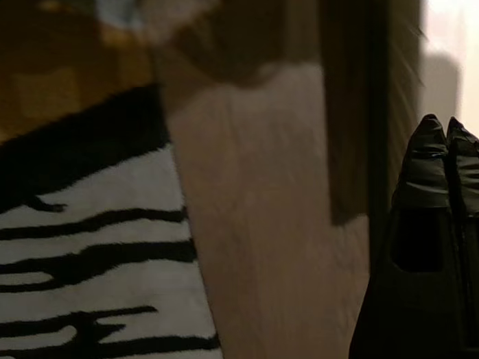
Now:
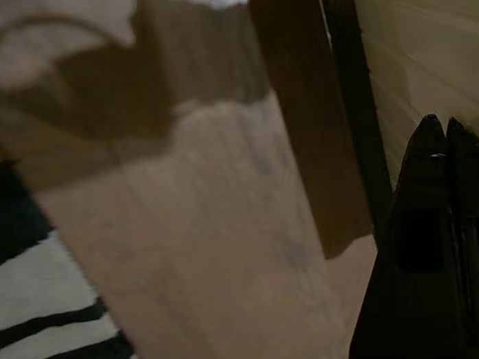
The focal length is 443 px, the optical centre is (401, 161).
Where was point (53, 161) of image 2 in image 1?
[185, 91]
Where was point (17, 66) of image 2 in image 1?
[184, 16]
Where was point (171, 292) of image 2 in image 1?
[237, 216]
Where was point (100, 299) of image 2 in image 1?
[185, 208]
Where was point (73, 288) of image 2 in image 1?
[169, 192]
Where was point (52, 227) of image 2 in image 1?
[169, 140]
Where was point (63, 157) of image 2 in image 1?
[193, 90]
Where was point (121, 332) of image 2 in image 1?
[191, 239]
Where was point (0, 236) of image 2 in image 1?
[134, 138]
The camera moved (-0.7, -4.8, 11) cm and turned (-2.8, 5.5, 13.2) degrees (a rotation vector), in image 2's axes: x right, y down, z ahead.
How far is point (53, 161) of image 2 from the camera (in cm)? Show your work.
Same point in image 1: (185, 91)
Lens distortion: small
Corrected for the turn = (185, 91) rotated by (2.8, -5.5, -13.2) degrees = (115, 124)
Disparity in x = 115 - 53 = 62 px
Pixels from centre = 115 - 401 = -286 px
Depth = (focal length × move right - pixels from centre × move ahead) / disparity = (443 × (-0.7) - (-286) × 11) / 62 = (-310.1 - (-3146)) / 62 = 2835.9 / 62 = 45.7 cm
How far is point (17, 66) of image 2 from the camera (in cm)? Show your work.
Same point in image 1: (184, 16)
Lens distortion: small
Corrected for the turn = (184, 16) rotated by (2.8, -5.5, -13.2) degrees = (92, 45)
Disparity in x = 92 - 17 = 75 px
Pixels from centre = 92 - 401 = -309 px
Depth = (focal length × move right - pixels from centre × move ahead) / disparity = (443 × (-0.7) - (-309) × 11) / 75 = (-310.1 - (-3399)) / 75 = 3088.9 / 75 = 41.2 cm
